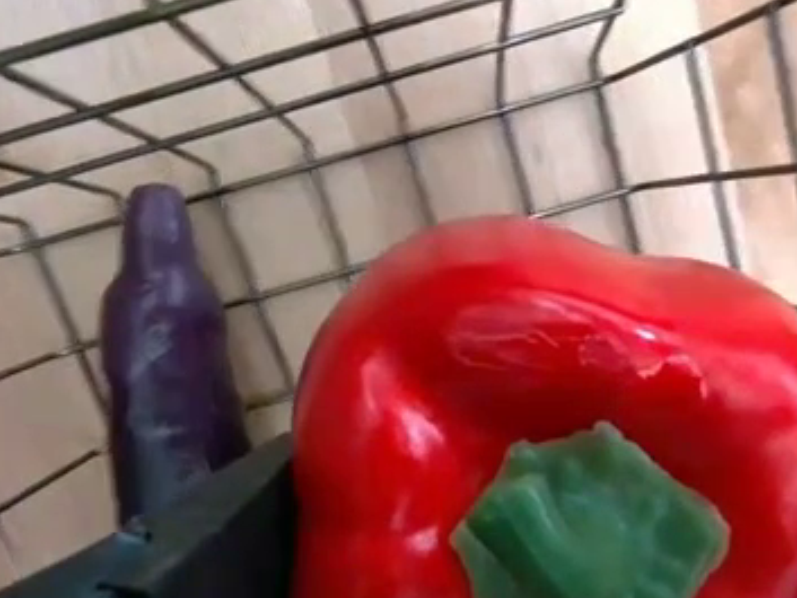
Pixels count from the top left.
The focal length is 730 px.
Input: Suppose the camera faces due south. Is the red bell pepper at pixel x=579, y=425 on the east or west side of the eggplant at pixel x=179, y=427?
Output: west
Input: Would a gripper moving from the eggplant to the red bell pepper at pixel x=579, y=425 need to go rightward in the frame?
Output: yes
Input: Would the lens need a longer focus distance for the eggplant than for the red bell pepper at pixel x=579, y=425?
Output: yes
